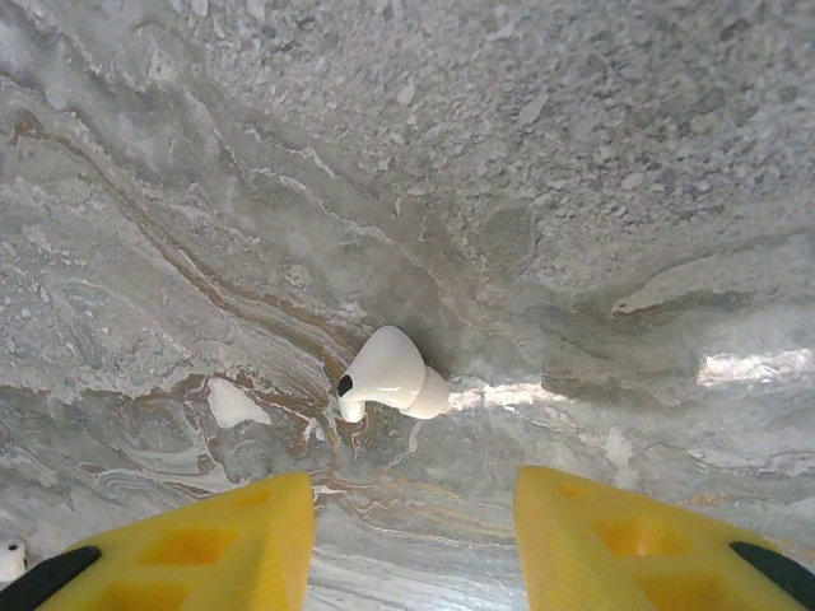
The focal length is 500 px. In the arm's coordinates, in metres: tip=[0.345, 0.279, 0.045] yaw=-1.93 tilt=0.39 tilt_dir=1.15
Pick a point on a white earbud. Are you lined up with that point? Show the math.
White earbud: pixel (389, 374)
Spot straight below the gripper: (460, 410)
Gap right in the image ≈ -0.013 m
Gap up in the image ≈ 0.013 m
Image right, in the arm's axes = (cos(yaw), sin(yaw)) = (cos(-1.93), sin(-1.93)) = (-0.352, -0.936)
Image up, in the arm's axes = (-sin(yaw), cos(yaw)) = (0.936, -0.352)
Move = gap right × image right + gap up × image up = -0.013 × (-0.352, -0.936) + 0.013 × (0.936, -0.352) = (0.017, 0.008) m
New position = tip + move = (0.345, 0.279) + (0.017, 0.008) = (0.362, 0.287) m
Length of the move = √(0.017² + 0.008²) = 0.019 m
Lined up (within 0.02 m)? 0.019 < 0.02, so yes
